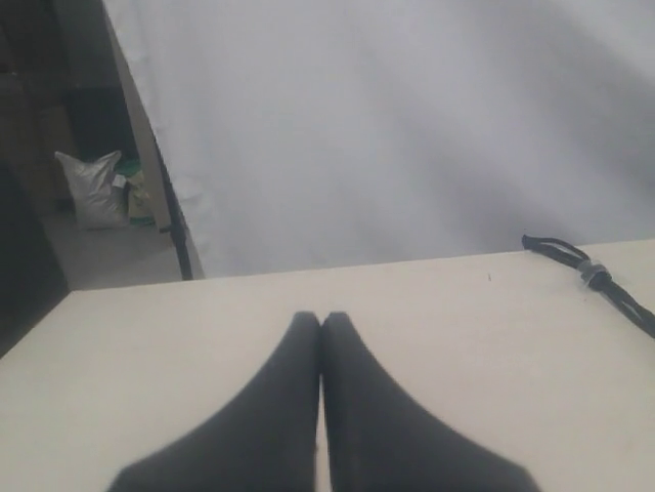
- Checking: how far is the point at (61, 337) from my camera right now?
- 576 mm
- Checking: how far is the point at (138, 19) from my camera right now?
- 866 mm
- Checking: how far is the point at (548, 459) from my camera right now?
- 358 mm
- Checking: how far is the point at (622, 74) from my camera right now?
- 822 mm
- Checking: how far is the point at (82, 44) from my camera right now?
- 3099 mm
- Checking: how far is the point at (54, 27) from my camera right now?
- 3074 mm
